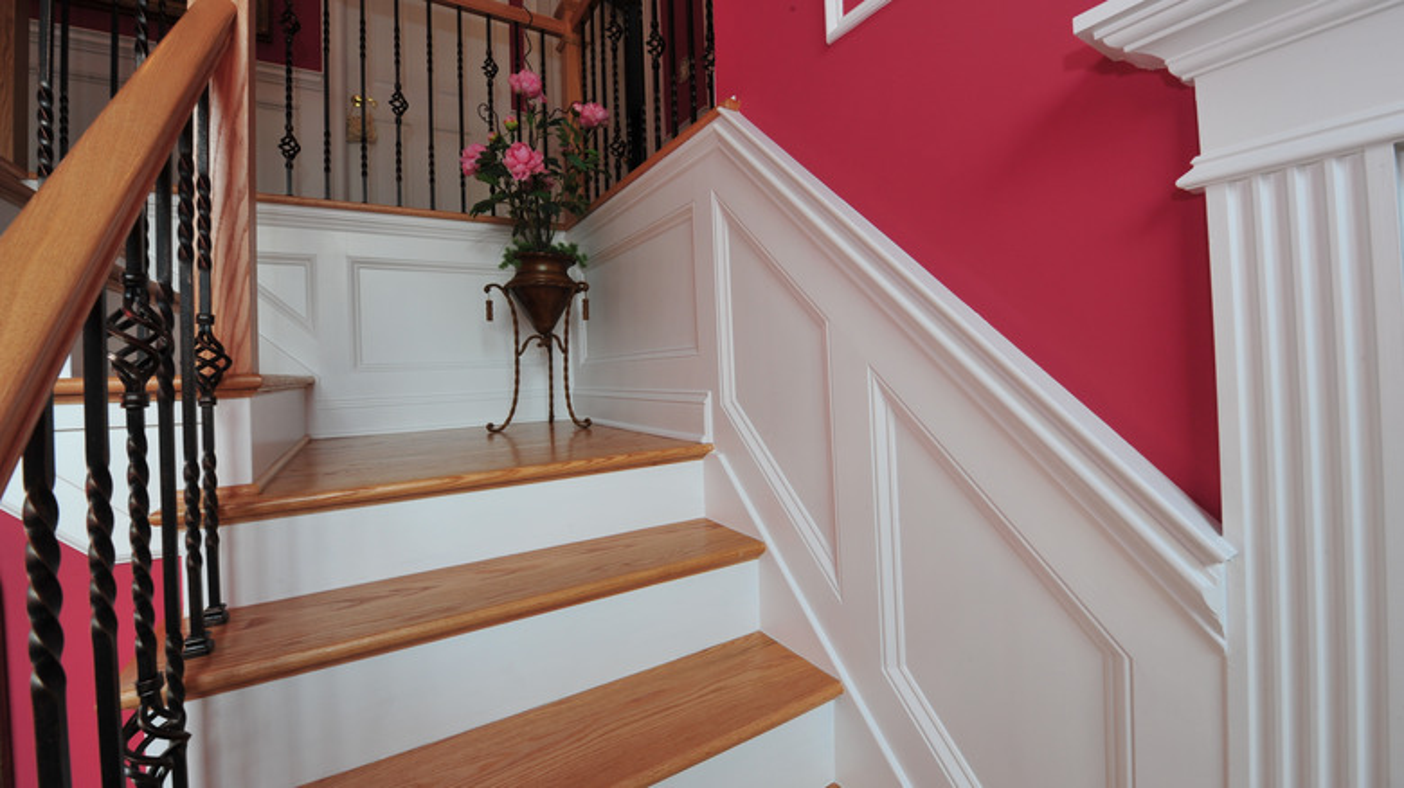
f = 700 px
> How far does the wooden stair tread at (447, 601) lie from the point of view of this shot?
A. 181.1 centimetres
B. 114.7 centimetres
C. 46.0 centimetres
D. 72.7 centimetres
B
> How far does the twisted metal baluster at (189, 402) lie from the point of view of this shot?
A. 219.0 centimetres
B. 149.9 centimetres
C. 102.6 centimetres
C
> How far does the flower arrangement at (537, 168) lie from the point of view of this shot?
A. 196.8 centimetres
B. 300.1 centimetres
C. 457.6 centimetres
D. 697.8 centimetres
A
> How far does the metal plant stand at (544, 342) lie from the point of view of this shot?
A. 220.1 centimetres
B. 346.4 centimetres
A
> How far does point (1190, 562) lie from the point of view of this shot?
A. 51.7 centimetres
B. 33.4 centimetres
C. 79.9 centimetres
C
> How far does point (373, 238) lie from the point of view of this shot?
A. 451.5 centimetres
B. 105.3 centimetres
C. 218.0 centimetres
C
